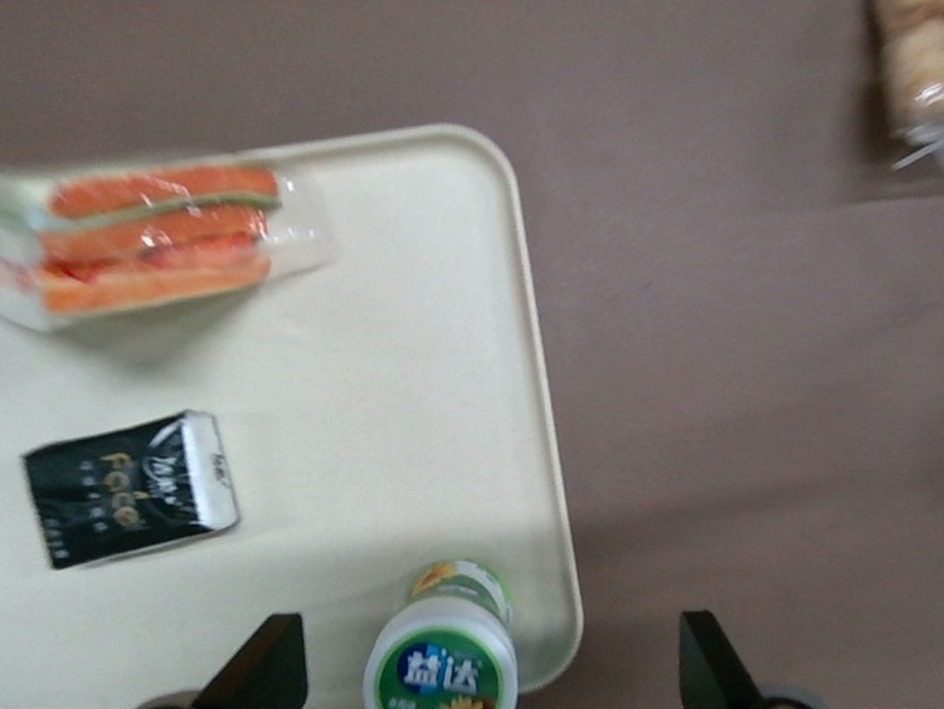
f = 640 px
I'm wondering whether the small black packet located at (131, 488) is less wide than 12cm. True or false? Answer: True.
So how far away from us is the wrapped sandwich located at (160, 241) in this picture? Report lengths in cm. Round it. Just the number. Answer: 24
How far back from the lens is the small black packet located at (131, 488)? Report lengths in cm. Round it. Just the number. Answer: 27
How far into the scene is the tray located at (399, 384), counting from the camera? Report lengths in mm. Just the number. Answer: 305
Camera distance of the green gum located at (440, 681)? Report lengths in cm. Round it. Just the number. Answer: 18
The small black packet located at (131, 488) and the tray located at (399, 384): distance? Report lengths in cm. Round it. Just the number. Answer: 12
